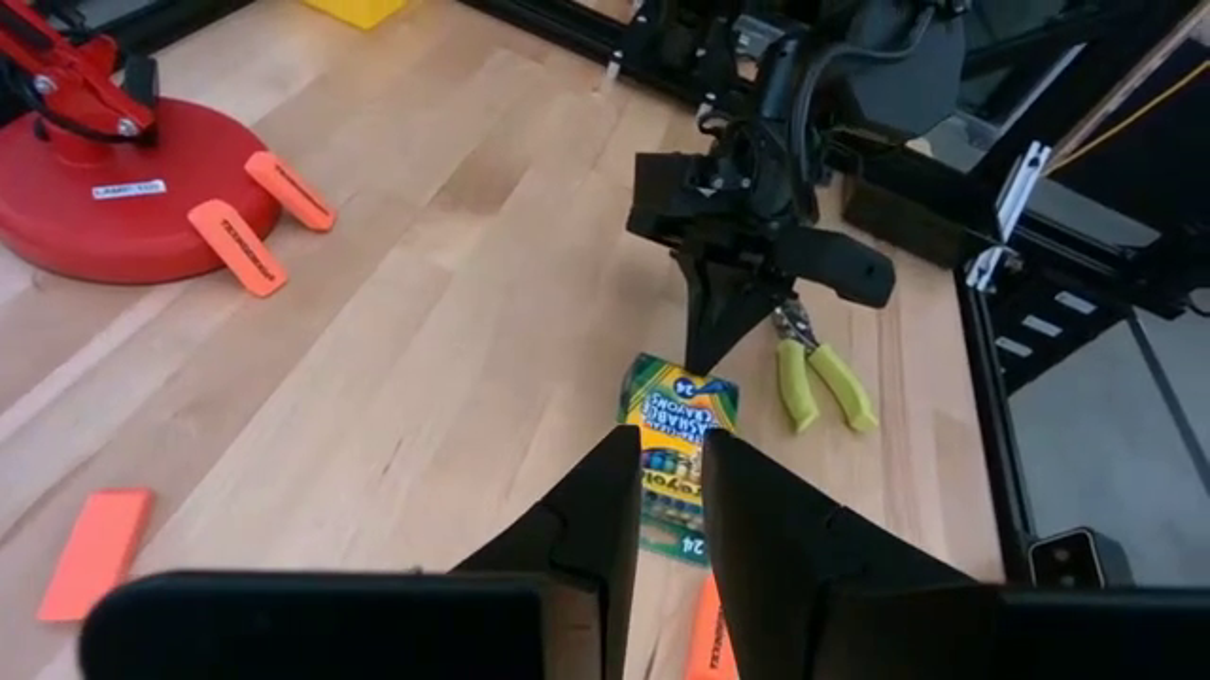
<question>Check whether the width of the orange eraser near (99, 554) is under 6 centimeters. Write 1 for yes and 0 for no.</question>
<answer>1</answer>
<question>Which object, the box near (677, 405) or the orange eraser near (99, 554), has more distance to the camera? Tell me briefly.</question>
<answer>Probably the box.</answer>
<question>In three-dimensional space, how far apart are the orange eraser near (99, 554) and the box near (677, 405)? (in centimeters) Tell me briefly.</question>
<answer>Roughly 29.1 centimeters in a straight line.</answer>
